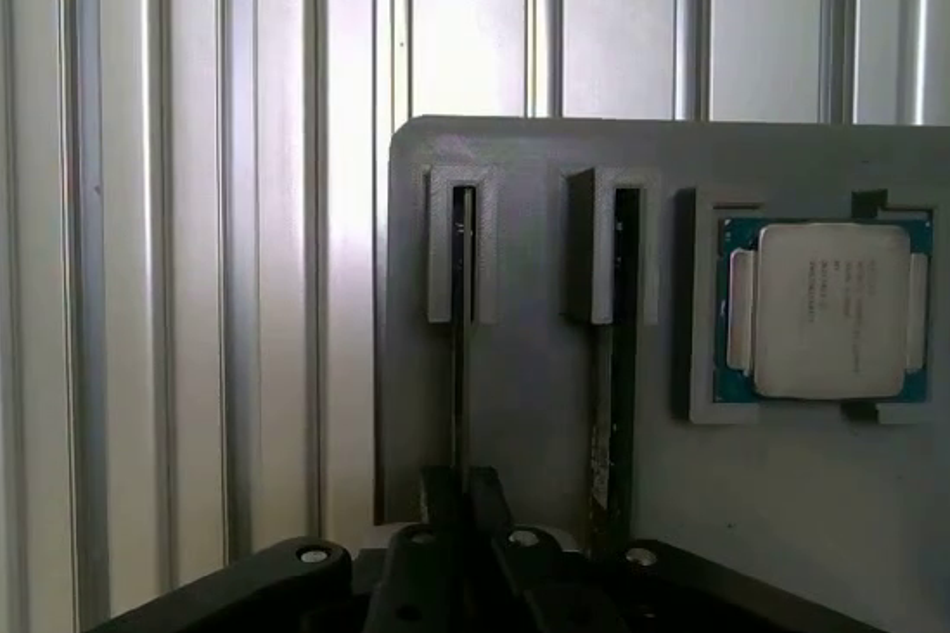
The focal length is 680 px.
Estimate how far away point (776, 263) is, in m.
0.158
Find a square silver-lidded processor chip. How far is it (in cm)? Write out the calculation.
Position in the image: (833, 279)
Endpoints: (831, 223), (831, 398)
Apparent size = 398 - 223 = 175 px
Actual size ~ 4.1 cm
Depth = focal length * actual size / apparent size = 680 * 4.1 / 175 = 15.9 cm
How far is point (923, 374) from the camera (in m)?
0.163
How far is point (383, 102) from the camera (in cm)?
17.4
